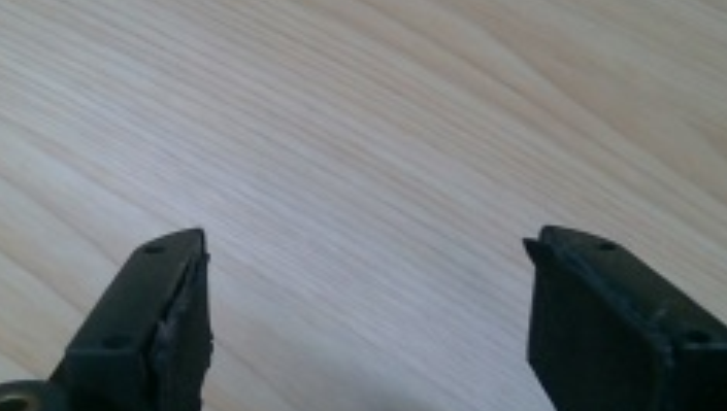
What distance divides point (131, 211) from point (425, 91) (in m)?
0.079

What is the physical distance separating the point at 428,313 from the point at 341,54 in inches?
2.91

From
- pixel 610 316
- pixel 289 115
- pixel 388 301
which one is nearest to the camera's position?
pixel 610 316

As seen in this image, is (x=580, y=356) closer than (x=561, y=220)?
Yes

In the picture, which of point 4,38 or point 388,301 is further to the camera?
point 4,38

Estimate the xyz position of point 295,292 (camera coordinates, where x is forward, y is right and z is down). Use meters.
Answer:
(0.144, -0.015, 0.019)

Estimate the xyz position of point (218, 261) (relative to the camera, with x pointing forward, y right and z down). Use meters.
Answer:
(0.145, -0.032, 0.012)

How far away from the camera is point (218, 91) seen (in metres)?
0.169

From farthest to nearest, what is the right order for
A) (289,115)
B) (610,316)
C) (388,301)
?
(289,115), (388,301), (610,316)

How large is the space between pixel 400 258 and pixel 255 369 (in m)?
0.040

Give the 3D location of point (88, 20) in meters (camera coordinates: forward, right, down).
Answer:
(0.176, -0.074, -0.050)

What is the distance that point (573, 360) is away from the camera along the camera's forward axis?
86 millimetres

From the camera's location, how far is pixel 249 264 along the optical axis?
14.6 cm

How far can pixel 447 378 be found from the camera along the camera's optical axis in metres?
0.139

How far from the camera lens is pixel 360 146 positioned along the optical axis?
0.164 meters

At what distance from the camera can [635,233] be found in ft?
0.525

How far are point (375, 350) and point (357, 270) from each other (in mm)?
18

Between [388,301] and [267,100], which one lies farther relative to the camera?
[267,100]

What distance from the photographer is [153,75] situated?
0.169 m

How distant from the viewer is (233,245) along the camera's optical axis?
148mm

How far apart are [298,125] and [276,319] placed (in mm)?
51

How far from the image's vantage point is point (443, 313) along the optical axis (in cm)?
14.5

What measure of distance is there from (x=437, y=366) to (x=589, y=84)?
3.46 inches
